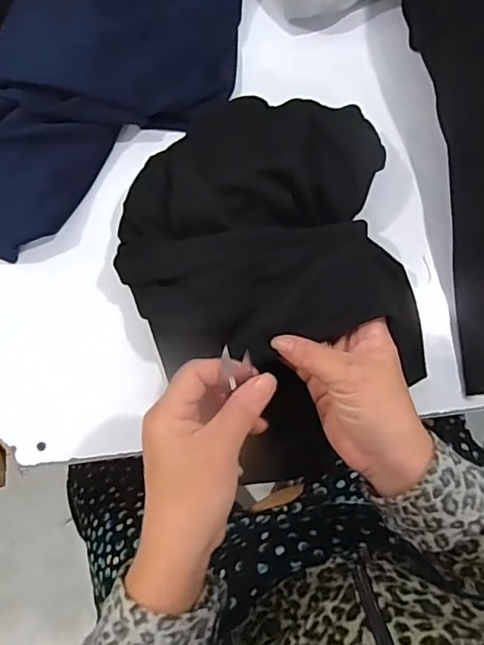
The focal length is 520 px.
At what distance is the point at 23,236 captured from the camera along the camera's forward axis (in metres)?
0.490

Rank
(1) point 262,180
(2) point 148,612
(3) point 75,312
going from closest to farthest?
(2) point 148,612, (1) point 262,180, (3) point 75,312

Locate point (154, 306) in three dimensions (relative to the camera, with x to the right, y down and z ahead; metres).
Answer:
(-0.079, -0.016, 0.461)

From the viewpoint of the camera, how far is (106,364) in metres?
0.480

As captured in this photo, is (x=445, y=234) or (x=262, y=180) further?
(x=445, y=234)

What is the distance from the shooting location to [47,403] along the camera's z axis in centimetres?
46.9

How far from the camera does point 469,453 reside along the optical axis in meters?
0.547

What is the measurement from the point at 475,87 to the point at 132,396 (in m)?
0.422

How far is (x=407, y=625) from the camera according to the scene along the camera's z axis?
0.288 meters

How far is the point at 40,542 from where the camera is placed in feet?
3.658

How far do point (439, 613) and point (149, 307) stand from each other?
0.984 feet

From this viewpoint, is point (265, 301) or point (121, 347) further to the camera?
point (121, 347)

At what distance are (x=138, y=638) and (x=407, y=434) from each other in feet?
0.639

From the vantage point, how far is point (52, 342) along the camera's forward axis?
48.2cm

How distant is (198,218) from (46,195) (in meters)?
0.163

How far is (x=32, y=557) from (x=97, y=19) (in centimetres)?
103.8

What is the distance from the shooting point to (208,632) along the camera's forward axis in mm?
340

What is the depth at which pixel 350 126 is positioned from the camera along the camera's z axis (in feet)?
1.592

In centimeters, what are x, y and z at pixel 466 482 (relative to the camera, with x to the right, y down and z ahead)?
(13.7, 9.6, 34.0)

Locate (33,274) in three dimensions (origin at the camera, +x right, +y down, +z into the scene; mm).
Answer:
(-203, -48, 492)

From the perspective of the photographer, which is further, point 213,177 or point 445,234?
point 445,234

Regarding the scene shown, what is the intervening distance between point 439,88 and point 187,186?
27.7cm

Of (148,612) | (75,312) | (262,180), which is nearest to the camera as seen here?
(148,612)
